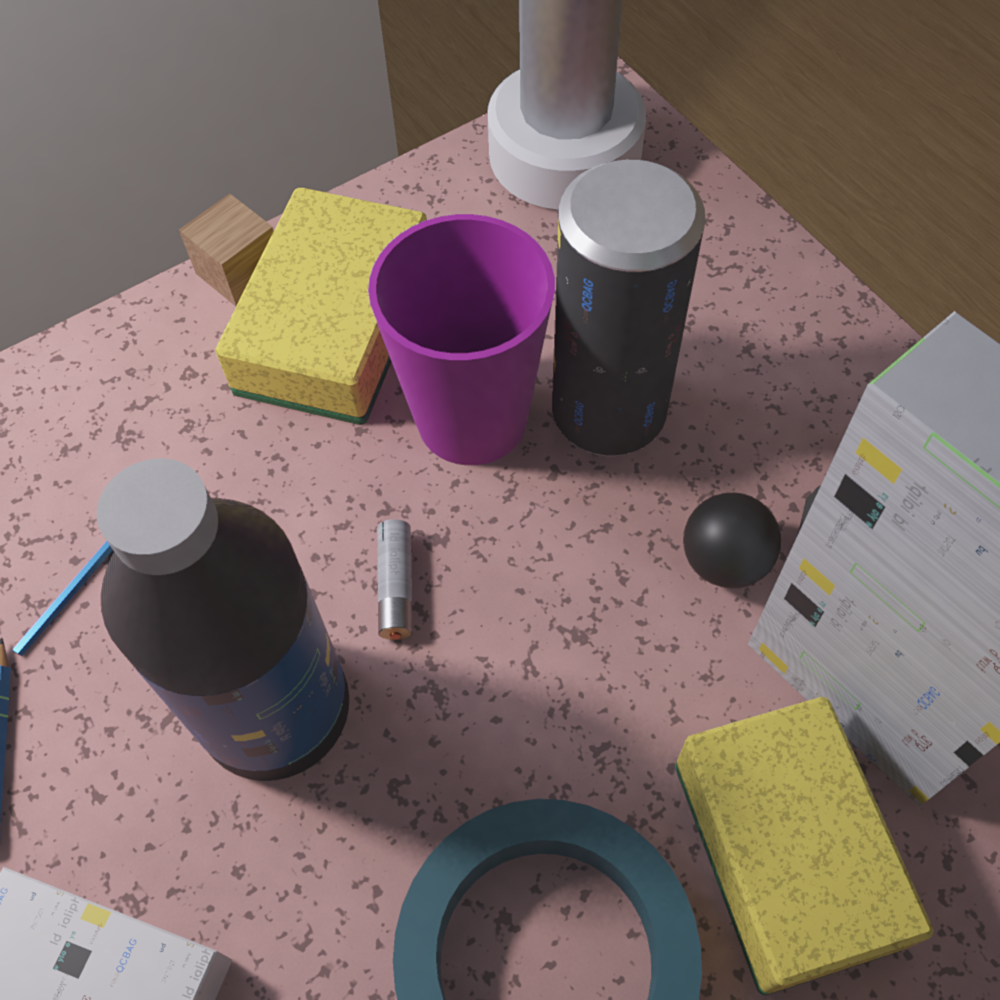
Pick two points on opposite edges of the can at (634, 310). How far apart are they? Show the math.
True size ≈ 5.1 cm
Endpoints: (556, 295), (685, 320)
Size in pixels = √((685 - 556)² + (320 - 295)²) = 131 px
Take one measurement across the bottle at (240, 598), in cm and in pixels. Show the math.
True size ≈ 6.0 cm
Endpoints: (145, 680), (294, 552)
Size in pixels = √((294 - 145)² + (680 - 552)²) = 196 px
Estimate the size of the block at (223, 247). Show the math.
True size ≈ 4.2 cm
Endpoints: (200, 276), (253, 212)
Size in pixels = √((253 - 200)² + (276 - 212)²) = 83 px
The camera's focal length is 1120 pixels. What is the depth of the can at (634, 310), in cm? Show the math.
Distance from the camera = focal length · true size / size in pixels = 1120 · 5.1 / 131 = 43.6 cm
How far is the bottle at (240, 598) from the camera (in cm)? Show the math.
Distance from the camera = focal length · true size / size in pixels = 1120 · 6.0 / 196 = 34.3 cm
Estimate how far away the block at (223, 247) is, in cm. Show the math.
Distance from the camera = focal length · true size / size in pixels = 1120 · 4.2 / 83 = 56.7 cm
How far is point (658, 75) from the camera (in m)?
1.819
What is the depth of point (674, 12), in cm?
189.3
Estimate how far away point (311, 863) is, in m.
0.423
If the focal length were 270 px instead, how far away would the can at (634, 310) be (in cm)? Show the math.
Distance from the camera = focal length · true size / size in pixels = 270 · 5.1 / 131 = 10.5 cm
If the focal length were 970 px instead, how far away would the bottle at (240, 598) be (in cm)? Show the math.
Distance from the camera = focal length · true size / size in pixels = 970 · 6.0 / 196 = 29.7 cm
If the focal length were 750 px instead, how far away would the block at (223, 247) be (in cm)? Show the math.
Distance from the camera = focal length · true size / size in pixels = 750 · 4.2 / 83 = 38.0 cm
